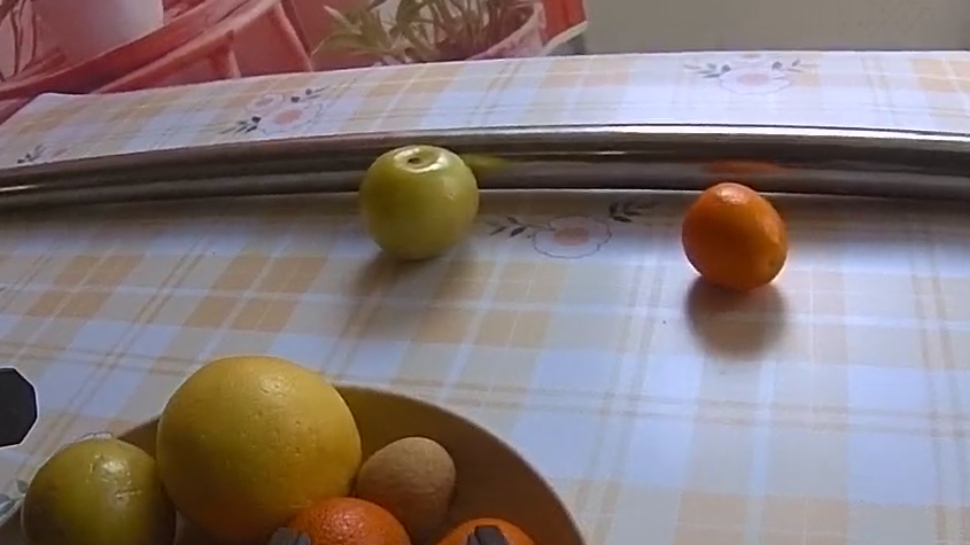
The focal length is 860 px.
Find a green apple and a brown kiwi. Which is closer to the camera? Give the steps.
Green apple: at (420, 201), depth ≈ 32.7 cm
Brown kiwi: at (409, 488), depth ≈ 22.6 cm
Comparison: 22.6 < 32.7
Answer: brown kiwi
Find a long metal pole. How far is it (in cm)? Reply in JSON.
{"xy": [770, 158], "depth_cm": 30.9}
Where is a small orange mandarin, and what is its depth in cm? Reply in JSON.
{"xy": [736, 235], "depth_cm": 27.3}
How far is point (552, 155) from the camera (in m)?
0.348
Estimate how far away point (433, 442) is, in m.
0.236
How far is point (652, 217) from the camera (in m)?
0.333
